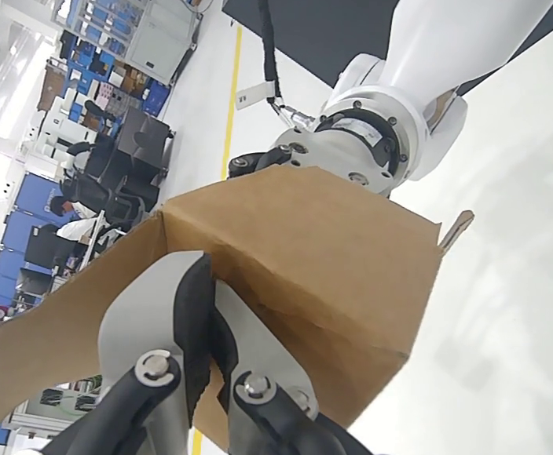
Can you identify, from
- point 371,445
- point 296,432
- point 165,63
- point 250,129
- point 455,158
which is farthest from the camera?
point 165,63

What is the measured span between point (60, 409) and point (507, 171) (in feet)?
10.036

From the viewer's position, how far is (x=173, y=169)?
4.328 meters

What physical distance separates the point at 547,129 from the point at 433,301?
228 mm

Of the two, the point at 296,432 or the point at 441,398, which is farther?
the point at 441,398

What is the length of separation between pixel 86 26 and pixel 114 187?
295.9cm

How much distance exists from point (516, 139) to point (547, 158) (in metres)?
0.050

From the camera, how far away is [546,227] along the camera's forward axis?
43.7 centimetres

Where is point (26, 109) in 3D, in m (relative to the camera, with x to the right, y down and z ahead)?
(-5.518, -2.717, 7.886)

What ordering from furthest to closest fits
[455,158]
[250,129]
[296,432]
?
[250,129]
[455,158]
[296,432]

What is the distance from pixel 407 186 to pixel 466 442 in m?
0.355

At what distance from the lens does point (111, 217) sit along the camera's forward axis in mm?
3484

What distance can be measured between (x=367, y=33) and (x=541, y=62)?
2.081 ft

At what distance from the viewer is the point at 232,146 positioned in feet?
10.098

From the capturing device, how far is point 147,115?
4.774 meters

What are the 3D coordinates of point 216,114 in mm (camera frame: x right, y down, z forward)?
(-574, -1076, 3717)

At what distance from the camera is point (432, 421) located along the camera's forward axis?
0.434 meters

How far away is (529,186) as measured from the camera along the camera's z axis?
47.0 centimetres

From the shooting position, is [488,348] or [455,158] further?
[455,158]

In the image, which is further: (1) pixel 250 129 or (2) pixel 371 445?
(1) pixel 250 129

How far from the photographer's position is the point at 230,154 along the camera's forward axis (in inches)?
119.25

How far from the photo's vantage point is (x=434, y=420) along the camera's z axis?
17.08 inches

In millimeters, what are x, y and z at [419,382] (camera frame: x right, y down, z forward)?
(175, 188, 467)
